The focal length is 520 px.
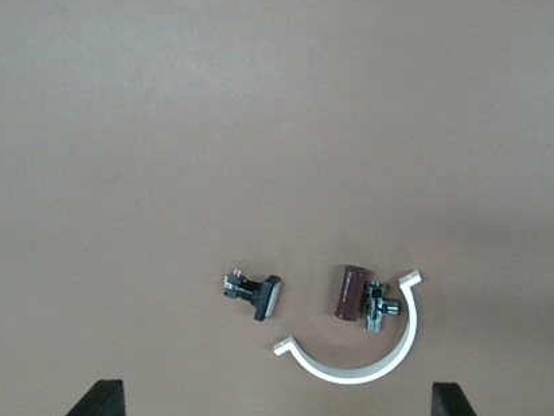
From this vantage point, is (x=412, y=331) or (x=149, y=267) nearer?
(x=412, y=331)

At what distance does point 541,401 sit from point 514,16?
46.3 centimetres

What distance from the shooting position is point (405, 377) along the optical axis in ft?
2.098

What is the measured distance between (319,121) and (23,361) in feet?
1.620

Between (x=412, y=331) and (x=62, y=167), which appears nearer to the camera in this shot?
(x=412, y=331)

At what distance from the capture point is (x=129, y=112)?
63.1cm

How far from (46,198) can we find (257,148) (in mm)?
271

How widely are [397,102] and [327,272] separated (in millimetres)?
217

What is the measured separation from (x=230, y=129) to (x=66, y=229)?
0.242m

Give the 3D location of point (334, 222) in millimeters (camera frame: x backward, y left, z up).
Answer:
(-622, -69, -18)

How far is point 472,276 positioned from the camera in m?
0.611

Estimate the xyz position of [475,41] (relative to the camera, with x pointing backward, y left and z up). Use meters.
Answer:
(-0.571, -0.223, 0.187)

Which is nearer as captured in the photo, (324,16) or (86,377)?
(324,16)

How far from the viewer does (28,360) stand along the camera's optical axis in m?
0.697

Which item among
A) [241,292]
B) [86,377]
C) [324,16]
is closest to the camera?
[324,16]

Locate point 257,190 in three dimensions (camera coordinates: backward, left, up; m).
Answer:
(-0.627, 0.022, 0.021)

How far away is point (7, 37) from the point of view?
635 millimetres

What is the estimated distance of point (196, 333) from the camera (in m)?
0.663

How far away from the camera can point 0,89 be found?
646mm

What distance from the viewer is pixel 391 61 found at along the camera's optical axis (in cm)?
58.5

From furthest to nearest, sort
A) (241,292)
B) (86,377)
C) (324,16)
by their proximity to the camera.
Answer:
(86,377) > (241,292) > (324,16)

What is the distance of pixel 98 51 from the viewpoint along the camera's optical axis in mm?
625

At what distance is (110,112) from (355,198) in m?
0.308
